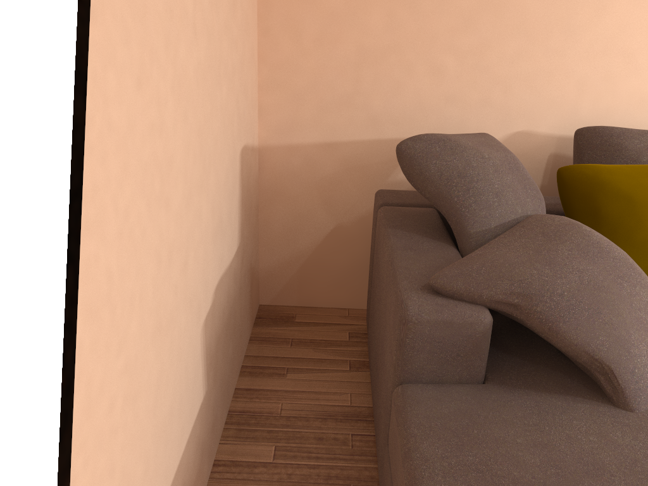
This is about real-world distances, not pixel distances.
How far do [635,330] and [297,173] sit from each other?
1.77 metres

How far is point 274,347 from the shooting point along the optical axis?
8.97ft

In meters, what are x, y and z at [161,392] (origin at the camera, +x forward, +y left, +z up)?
(1.33, 0.39, -0.35)

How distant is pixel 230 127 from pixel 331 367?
119cm

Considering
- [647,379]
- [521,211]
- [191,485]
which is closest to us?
[647,379]

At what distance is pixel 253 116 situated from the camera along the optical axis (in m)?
2.61

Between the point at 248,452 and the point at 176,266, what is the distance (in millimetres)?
959

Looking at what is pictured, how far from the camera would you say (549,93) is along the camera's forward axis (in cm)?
269

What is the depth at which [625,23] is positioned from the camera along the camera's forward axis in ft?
8.43

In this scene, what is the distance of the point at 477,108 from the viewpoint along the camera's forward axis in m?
2.72

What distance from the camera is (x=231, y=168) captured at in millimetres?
2109

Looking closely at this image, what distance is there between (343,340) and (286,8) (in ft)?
5.28

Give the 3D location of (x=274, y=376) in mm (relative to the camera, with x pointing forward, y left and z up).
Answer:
(2509, 219, -596)

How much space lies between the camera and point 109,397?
1012mm

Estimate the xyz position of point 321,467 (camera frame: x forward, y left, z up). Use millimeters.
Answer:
(1999, 8, -801)

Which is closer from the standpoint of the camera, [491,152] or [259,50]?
[491,152]

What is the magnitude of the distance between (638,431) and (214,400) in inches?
51.3

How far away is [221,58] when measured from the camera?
184 cm

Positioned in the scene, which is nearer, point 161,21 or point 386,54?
point 161,21

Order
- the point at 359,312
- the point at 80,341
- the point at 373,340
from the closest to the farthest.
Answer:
1. the point at 80,341
2. the point at 373,340
3. the point at 359,312

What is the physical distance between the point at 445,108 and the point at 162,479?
6.82 ft

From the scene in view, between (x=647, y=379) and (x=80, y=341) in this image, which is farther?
(x=647, y=379)

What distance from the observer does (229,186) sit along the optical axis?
6.85 ft
